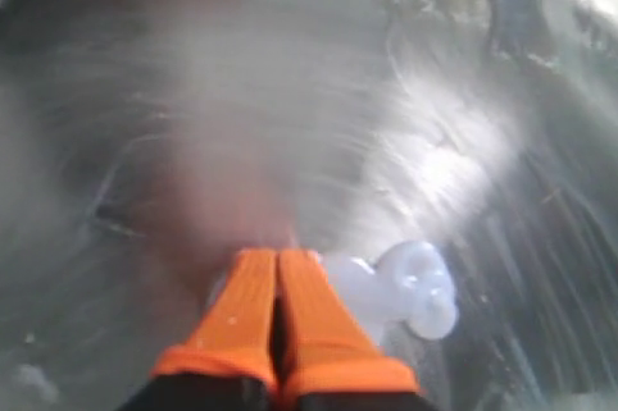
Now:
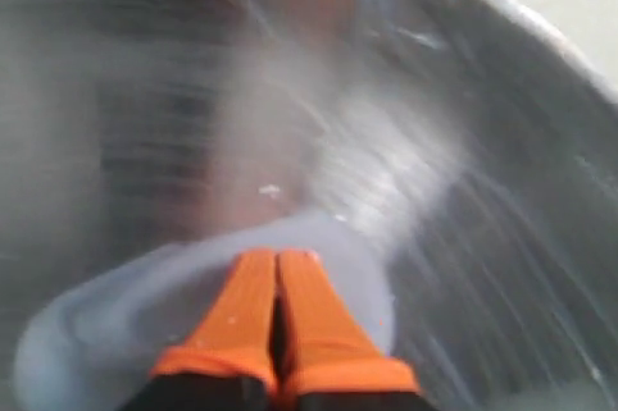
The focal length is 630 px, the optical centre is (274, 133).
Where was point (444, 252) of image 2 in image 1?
[531, 252]
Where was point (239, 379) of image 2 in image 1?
on the gripper
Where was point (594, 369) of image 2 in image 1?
out of view
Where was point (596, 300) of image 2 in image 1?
out of view
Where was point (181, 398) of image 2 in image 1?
on the gripper
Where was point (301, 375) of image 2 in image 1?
on the gripper
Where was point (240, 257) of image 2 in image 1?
moved
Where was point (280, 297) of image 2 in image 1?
on the gripper
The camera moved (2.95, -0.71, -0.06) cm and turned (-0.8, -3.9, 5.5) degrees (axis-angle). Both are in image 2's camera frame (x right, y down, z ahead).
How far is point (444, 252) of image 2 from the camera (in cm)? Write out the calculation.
Same point in image 1: (531, 252)
Lens distortion: small
Without the rotation = (531, 252) rotated by (0.8, 3.9, -5.5) degrees = (592, 219)
Shift in x = 592 - 444 = 148 px
Pixels from centre = 592 - 274 = 318 px
Depth = (focal length * move right - pixels from centre * move ahead) / shift = (630 * 2.95 - 318 * (-0.06)) / 148 = (1858.5 - (-19.08)) / 148 = 1877.58 / 148 = 12.7 cm
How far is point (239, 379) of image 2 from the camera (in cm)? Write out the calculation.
Same point in image 1: it moves with the camera, so can't triangulate
Depth ≈ 7.5 cm
